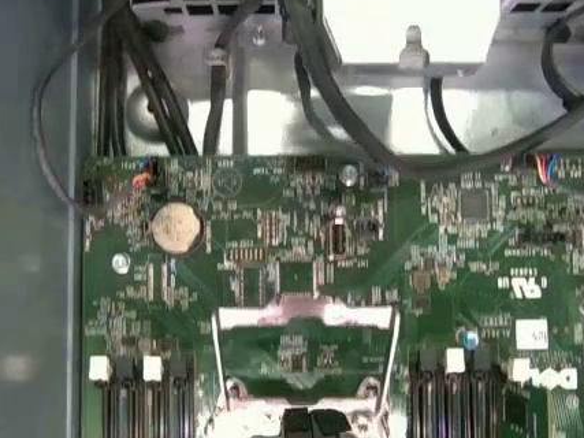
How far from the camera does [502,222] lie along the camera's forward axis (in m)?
0.226

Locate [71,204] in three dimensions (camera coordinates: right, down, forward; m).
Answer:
(-0.081, -0.005, 0.197)

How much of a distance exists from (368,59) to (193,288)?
4.75 inches

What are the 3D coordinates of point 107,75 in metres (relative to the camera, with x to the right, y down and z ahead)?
(-0.083, -0.064, 0.243)

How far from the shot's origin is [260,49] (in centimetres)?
24.3

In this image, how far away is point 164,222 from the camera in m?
0.218

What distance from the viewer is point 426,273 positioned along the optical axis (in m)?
0.223

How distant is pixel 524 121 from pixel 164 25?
16.6 cm

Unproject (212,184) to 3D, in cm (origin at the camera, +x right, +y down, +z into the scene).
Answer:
(-3.3, -1.4, 22.6)

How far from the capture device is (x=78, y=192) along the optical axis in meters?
0.221

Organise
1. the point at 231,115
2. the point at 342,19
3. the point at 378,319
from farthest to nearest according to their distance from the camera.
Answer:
the point at 231,115 > the point at 378,319 > the point at 342,19

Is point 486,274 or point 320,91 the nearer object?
point 320,91

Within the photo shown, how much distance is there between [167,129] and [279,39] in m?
0.064

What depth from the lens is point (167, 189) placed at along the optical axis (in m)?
0.225

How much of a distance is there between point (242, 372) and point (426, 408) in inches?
2.95

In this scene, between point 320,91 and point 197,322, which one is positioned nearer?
point 320,91

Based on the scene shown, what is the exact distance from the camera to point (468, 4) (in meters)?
0.147

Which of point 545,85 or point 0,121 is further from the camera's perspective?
point 545,85

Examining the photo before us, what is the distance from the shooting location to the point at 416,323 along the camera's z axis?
223mm

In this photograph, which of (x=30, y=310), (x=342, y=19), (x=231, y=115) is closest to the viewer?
(x=342, y=19)

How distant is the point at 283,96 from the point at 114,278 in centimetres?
10.7

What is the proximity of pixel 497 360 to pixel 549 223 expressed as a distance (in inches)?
2.37

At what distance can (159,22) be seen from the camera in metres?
0.240
